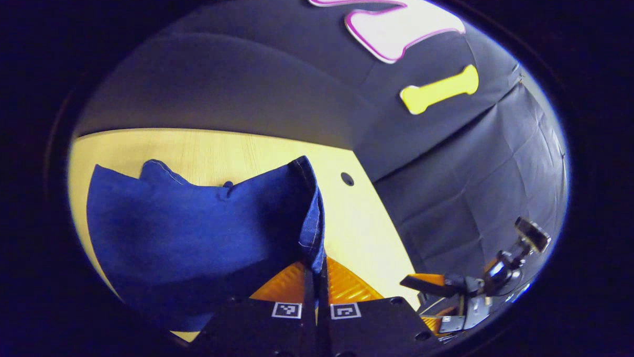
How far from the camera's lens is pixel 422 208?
57.9 centimetres

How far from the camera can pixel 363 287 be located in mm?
74

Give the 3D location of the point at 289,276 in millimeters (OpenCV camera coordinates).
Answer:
(-18, 71, 89)

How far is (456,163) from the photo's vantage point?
0.478 metres

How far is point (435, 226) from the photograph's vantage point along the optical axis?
53.2cm

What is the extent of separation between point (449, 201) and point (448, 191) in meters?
0.044

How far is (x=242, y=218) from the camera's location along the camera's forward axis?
0.572 ft

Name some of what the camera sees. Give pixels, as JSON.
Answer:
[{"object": "cuffs", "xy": [311, 223]}]

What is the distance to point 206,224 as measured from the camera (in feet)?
0.492

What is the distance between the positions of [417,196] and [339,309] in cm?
67.5

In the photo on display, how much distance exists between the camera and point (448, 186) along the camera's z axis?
0.502m

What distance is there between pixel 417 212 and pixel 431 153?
0.278 m

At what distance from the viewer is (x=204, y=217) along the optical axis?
153 mm

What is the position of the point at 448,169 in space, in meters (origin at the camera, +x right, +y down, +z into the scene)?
(0.504, -0.045, 0.501)

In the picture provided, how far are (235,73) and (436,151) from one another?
0.683 metres
